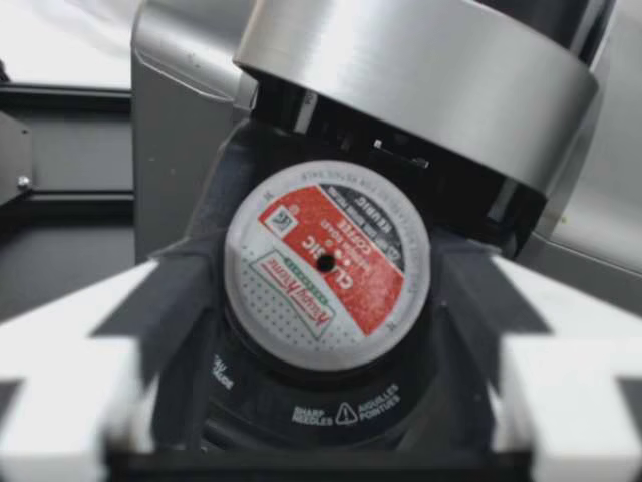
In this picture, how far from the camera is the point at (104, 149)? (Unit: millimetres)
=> 624 mm
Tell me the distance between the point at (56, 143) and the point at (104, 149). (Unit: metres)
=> 0.044 m
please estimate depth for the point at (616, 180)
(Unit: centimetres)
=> 23.0 cm
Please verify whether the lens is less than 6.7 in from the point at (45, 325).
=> Yes
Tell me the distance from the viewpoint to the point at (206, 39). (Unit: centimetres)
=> 23.7 cm
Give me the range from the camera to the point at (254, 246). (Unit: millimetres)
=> 118 mm
